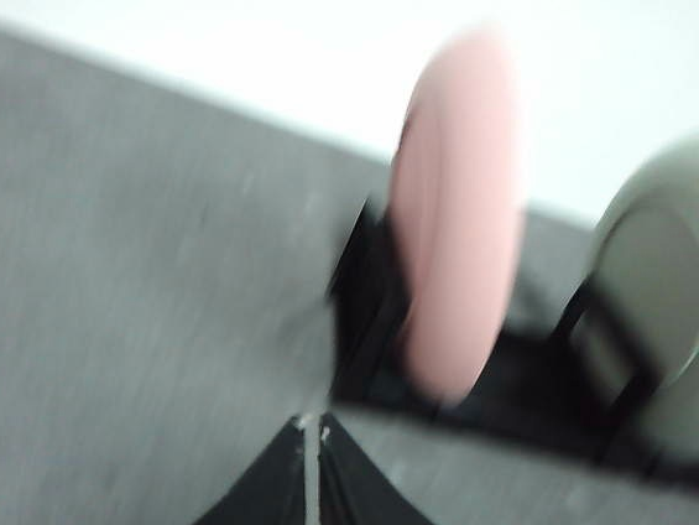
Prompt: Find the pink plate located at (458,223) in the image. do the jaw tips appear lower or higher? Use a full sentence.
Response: In the image, the jaw tips appear lower than the pink plate located at (458,223).

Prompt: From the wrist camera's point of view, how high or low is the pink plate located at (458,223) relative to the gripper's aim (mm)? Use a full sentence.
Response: In the wrist camera image, the vertical offset of the pink plate located at (458,223) from the gripper's pointing line is 13 mm up.

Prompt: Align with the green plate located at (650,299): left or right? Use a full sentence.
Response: To grasp the green plate located at (650,299), the jaws have to slide right.

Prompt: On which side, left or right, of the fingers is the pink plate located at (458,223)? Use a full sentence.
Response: With the gripper as reference, the pink plate located at (458,223) sits to the right.

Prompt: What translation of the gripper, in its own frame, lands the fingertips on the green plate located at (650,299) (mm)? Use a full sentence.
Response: Using the gripper's own axes, the move from the fingertips to the green plate located at (650,299) is 215 mm right, 56 mm down and 233 mm forward.

